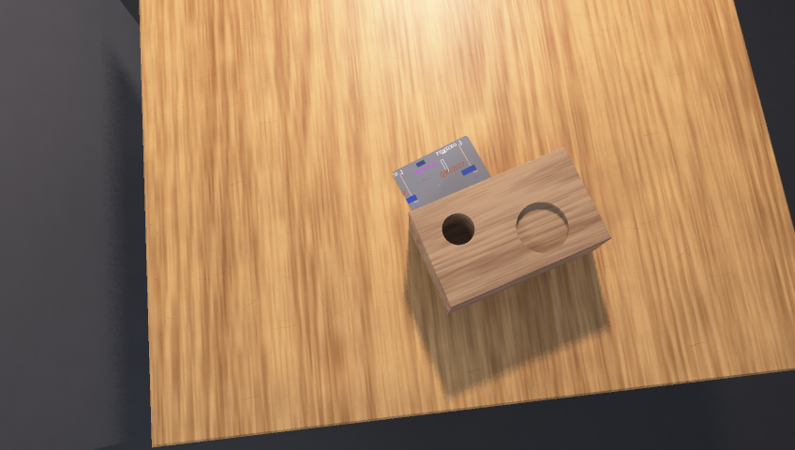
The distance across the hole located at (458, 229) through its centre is 1.1 inches.
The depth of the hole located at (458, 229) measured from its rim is 1.6 inches.
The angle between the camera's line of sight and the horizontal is 77 deg.
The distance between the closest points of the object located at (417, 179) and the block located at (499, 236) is 0.2 inches.
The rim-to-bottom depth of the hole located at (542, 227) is 0.2 inches.
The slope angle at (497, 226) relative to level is 0 deg.
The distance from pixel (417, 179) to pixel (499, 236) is 4.7 inches.
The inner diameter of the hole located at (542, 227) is 1.8 inches.
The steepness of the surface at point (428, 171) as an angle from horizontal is 0 deg.
